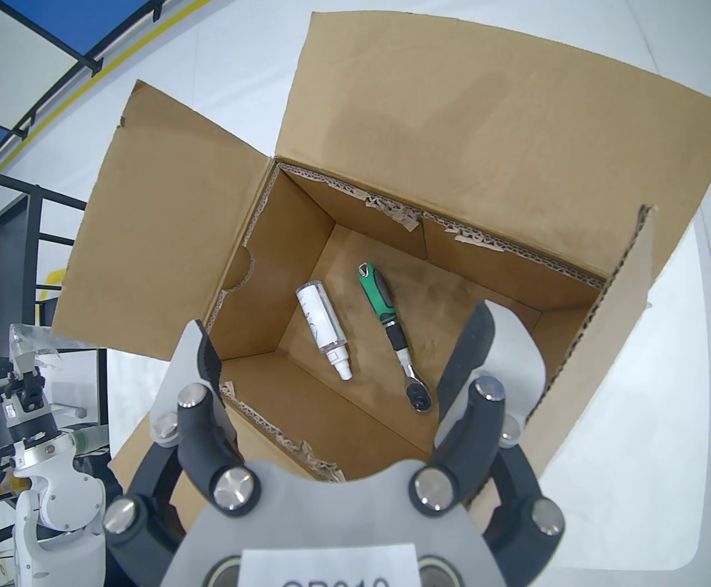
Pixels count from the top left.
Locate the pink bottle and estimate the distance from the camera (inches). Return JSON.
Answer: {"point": null, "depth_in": null}
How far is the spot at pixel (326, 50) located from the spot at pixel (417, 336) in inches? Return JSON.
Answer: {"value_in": 12.8}
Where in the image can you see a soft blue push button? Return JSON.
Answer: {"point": null}
